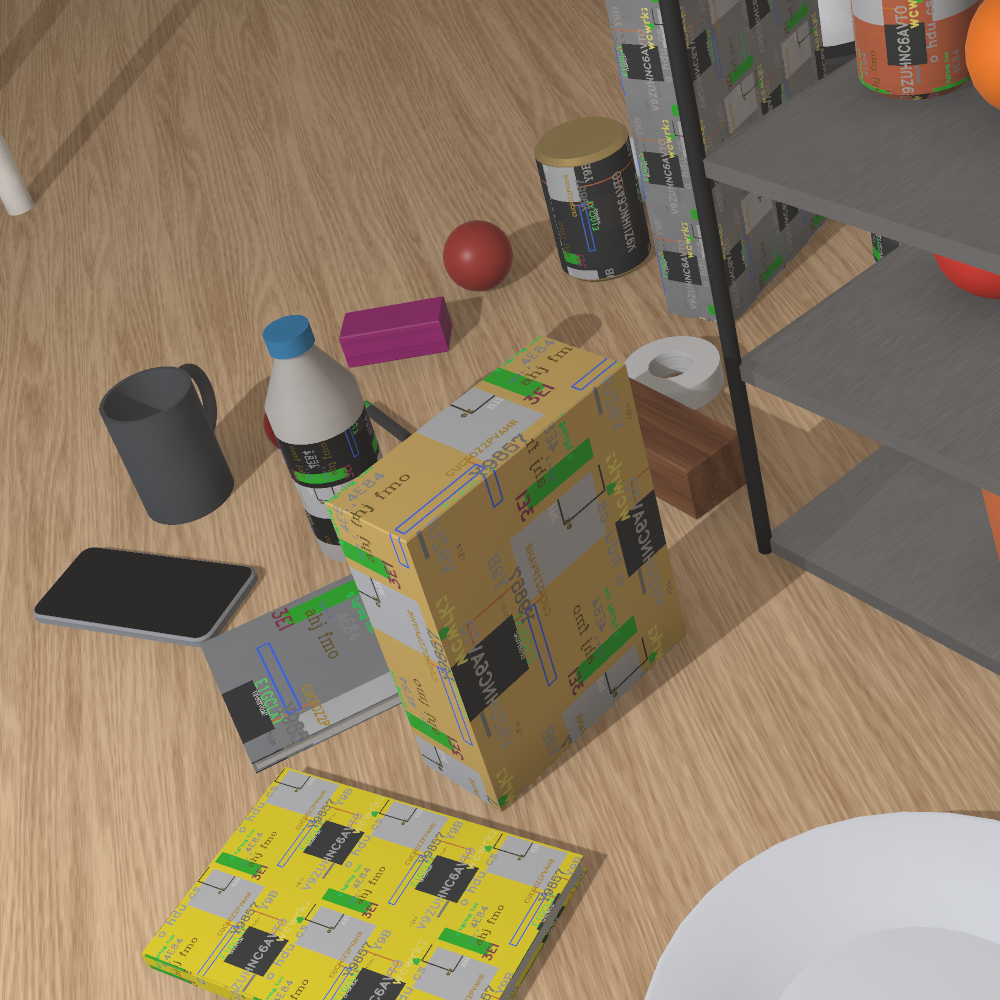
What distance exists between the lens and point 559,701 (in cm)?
90.2

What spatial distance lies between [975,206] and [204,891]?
53.0 cm

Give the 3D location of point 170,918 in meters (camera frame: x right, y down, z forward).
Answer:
(-0.176, 0.224, 0.878)

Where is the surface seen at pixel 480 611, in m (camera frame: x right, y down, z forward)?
(-0.010, 0.057, 0.832)

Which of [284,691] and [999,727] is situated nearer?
[999,727]

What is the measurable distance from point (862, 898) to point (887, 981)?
0.044m

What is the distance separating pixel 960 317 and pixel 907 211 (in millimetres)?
168

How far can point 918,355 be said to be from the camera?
0.893 m

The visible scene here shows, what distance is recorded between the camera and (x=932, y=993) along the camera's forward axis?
74.8 cm

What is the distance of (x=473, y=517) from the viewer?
0.806 meters

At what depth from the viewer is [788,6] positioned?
1.171m

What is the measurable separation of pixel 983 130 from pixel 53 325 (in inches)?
36.08

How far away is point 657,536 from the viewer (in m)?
0.919

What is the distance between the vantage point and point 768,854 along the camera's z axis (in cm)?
80.3

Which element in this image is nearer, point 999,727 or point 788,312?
point 999,727

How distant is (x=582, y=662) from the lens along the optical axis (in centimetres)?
90.6

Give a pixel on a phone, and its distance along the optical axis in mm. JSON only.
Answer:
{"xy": [146, 596], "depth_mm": 1109}

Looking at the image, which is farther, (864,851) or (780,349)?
(780,349)
